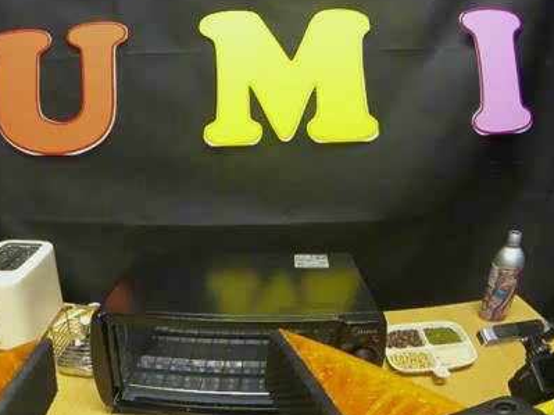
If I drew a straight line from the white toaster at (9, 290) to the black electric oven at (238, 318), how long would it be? 35.4cm
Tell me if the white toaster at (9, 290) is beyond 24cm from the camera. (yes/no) yes
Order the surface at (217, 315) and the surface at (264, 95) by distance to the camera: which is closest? the surface at (217, 315)
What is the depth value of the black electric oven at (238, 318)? 44.3cm
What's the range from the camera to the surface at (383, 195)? 82.6cm
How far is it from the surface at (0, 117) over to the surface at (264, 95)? 52.7cm
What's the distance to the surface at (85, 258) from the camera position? 80.5cm
